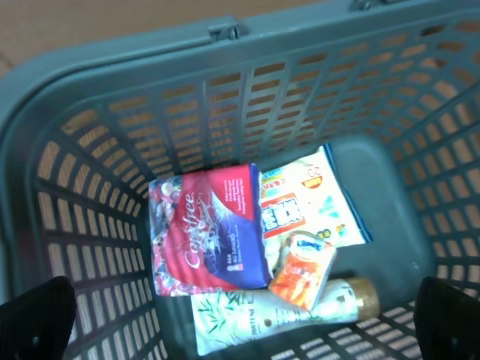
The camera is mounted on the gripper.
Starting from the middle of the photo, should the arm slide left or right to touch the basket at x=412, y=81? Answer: right
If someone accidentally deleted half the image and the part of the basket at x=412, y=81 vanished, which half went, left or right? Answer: right
